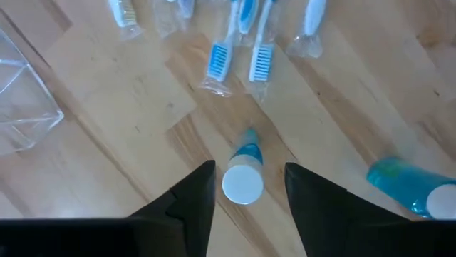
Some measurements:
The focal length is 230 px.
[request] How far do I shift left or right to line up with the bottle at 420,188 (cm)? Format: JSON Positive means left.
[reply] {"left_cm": -11.5}
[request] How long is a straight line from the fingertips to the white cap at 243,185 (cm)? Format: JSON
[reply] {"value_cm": 1.9}
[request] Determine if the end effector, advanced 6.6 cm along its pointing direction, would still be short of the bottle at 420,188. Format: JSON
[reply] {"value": false}
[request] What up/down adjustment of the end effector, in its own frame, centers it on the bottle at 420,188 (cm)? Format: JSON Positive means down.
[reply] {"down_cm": 3.1}
